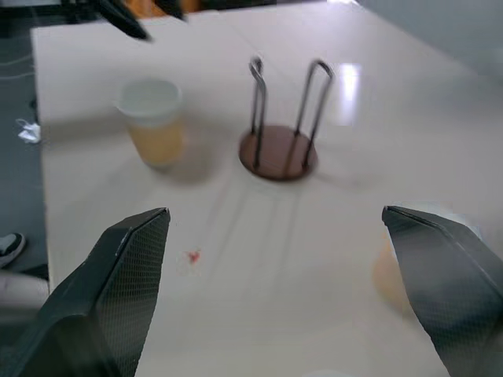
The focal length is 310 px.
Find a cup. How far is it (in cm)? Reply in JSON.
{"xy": [156, 135], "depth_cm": 34.3}
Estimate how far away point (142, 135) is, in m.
0.340
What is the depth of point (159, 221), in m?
0.093
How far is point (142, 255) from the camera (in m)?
0.079
